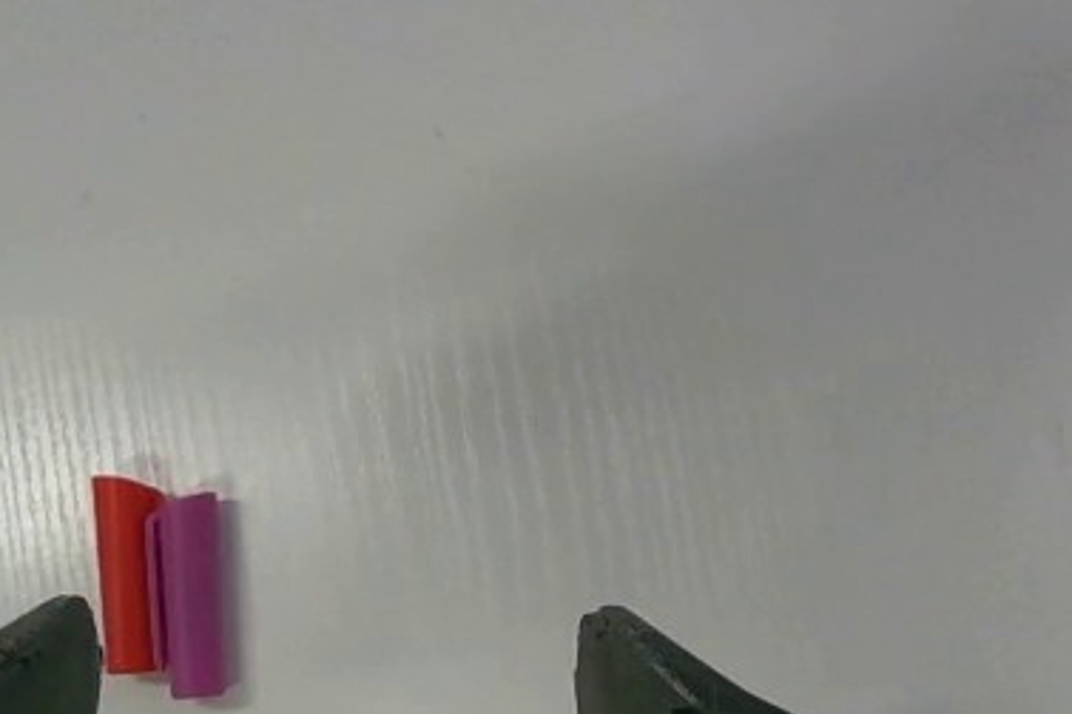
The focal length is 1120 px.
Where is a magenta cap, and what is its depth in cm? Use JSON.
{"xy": [183, 530], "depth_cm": 23.0}
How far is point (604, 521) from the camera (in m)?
0.218
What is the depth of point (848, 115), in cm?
21.7
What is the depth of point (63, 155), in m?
0.261
